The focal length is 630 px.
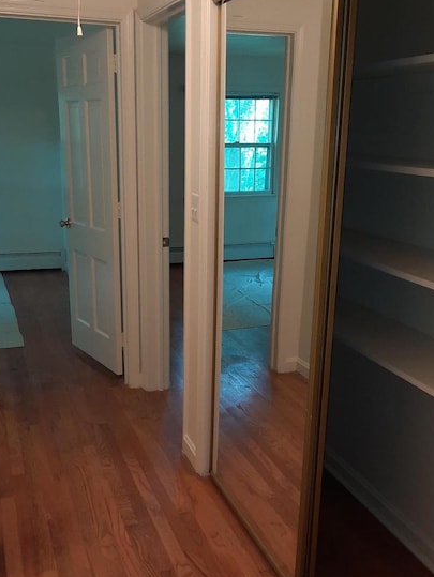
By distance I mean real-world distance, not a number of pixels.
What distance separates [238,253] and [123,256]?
1.16 metres

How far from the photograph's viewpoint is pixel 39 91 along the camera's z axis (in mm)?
6781

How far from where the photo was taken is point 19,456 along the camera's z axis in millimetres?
3125

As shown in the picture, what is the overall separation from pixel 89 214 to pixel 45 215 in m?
3.25

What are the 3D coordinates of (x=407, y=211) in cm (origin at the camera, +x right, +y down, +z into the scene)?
(72, -29, 240)

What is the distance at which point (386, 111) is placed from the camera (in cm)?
249

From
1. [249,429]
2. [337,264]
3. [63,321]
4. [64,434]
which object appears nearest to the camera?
[337,264]

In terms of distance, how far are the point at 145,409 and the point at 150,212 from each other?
1.14m

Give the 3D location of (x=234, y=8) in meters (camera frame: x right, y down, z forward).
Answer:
(0.06, -1.03, 2.40)

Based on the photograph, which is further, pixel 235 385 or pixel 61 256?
pixel 61 256

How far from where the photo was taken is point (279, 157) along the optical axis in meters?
2.39

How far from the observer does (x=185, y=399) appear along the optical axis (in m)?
3.05

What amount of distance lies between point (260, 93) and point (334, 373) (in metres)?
1.30

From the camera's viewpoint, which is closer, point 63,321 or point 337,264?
point 337,264

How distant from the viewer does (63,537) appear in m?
2.50

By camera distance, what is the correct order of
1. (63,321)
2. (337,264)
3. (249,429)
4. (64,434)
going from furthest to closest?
1. (63,321)
2. (64,434)
3. (249,429)
4. (337,264)

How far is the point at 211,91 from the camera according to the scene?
253cm

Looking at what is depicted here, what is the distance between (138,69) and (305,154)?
1.68 metres

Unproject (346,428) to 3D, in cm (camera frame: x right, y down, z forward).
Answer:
(59, 64, 287)

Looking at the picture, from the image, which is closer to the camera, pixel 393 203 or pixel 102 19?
pixel 393 203

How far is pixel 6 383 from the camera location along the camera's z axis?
3994 millimetres

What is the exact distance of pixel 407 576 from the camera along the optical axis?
229 cm

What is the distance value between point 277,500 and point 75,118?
8.78 ft
